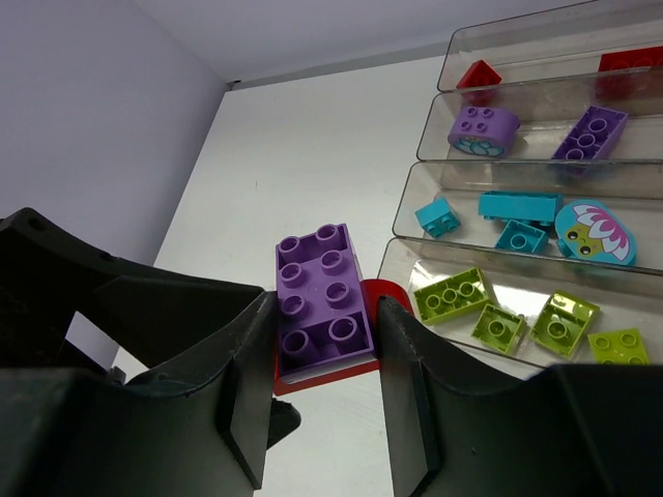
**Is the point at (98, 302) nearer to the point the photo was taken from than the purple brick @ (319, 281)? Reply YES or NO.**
NO

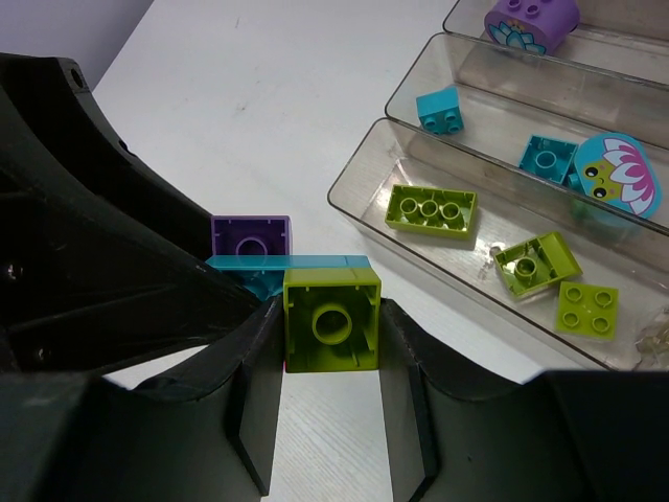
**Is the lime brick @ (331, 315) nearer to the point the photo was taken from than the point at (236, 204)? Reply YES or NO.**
YES

